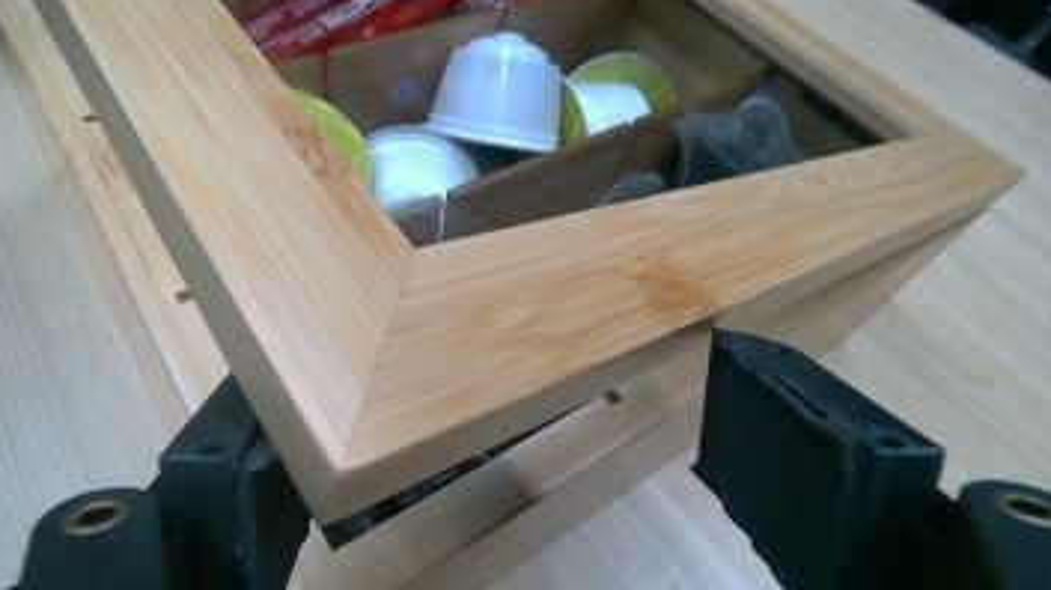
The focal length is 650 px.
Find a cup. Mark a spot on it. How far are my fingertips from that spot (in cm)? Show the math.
Where the fingertips would meet: pixel (508, 377), depth ≈ 11.2 cm
Cup: pixel (495, 105), depth ≈ 20.9 cm
Forward = object depth - fingertip depth = 20.9 - 11.2 = 9.7 cm
Right of the fingertips ≈ 0.4 cm
Down from the fingertips ≈ -8.1 cm
Distance = √(forward² + right² + down²) = √(9.7² + 0.4² + (-8.1)²) = 12.6 cm
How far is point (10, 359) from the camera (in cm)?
21.2
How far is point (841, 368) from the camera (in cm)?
24.9
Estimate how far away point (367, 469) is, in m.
0.067
